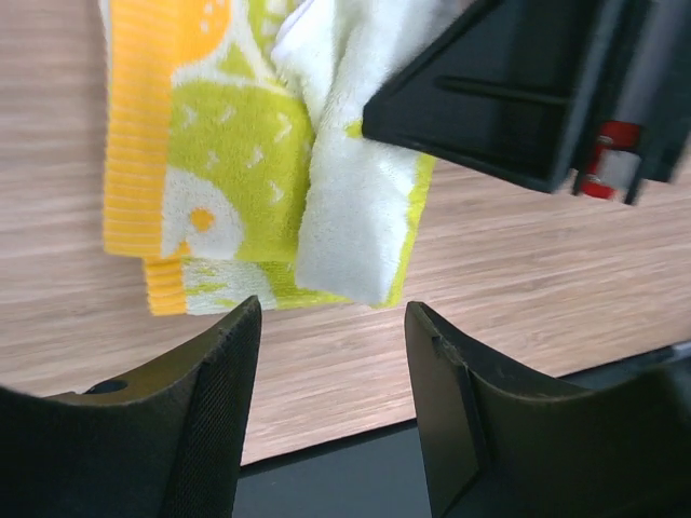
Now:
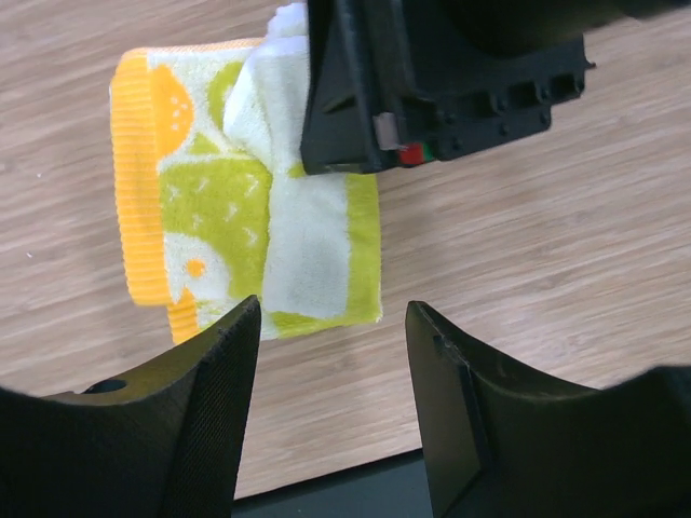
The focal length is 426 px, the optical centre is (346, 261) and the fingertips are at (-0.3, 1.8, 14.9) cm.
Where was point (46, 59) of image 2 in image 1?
out of view
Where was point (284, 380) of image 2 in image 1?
[280, 355]
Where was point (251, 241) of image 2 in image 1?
[275, 198]
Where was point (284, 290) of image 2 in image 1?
[318, 268]
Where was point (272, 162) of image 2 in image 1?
[324, 110]
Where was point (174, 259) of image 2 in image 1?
[177, 204]
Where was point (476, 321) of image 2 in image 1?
[468, 313]
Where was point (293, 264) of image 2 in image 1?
[334, 239]
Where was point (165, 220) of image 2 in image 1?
[173, 151]
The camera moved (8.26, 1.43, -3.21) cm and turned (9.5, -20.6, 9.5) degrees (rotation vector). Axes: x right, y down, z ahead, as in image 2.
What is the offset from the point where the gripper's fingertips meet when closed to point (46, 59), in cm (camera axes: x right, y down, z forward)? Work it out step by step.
Same point in image 1: out of view, so can't triangulate
Depth ≈ 21.8 cm
Right of the camera ≈ -15.6 cm
Down from the camera ≈ -10.5 cm
Offset = (right, down, depth) - fingertips = (-15.6, -10.5, 21.8) - (-0.3, 1.8, 14.9) = (-15.3, -12.3, 6.9) cm
Would closing now pinch that exact spot? no
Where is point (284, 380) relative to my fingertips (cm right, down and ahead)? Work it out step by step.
Same point in image 1: (280, 355)
Lens distortion: small
Without the rotation = (280, 355) rotated by (-9.5, 20.6, -9.5) degrees = (459, 433)
Disparity in x = 459 - 284 = 175 px
Pixels from centre = 459 - 346 = 113 px
Depth = (focal length · move right - pixels from centre · move ahead) / disparity = (426 · 8.26 - 113 · (-3.21)) / 175 = (3518.76 - (-362.73)) / 175 = 3881.49 / 175 = 22.2 cm
Right of the camera = (x - centre x) · depth / focal length = (284 - 346) · 22.2 / 426 = -3.2 cm
Down from the camera = (y - centre y) · depth / focal length = (380 - 261) · 22.2 / 426 = 6.2 cm
Offset = (right, down, depth) - fingertips = (-3.2, 6.2, 22.2) - (-0.3, 1.8, 14.9) = (-2.9, 4.4, 7.3) cm
Would closing now pinch that exact spot? no
